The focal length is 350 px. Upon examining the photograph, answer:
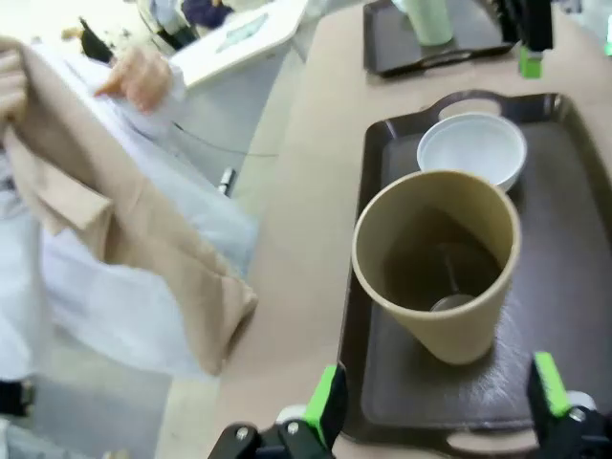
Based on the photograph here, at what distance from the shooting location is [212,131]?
8.804 feet

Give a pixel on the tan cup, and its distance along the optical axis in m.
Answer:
[435, 263], 0.255 m

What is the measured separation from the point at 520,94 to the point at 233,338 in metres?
0.494

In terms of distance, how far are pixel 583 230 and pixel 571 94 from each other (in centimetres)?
23.3

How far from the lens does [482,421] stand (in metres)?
0.221

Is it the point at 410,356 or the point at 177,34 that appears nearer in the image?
the point at 410,356

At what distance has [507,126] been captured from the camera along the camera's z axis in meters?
0.303

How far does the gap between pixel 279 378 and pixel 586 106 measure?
511 millimetres

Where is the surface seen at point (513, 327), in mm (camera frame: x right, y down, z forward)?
(178, 79, 253)

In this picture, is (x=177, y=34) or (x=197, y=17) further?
(x=177, y=34)

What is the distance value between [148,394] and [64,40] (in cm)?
459.6

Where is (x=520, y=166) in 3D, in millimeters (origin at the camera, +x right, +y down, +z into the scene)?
(201, -64, 276)

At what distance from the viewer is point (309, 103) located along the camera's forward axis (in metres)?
0.575

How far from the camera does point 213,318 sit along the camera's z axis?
350 mm

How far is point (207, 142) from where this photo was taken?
8.585ft

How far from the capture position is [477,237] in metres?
0.218

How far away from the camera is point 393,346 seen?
0.292m
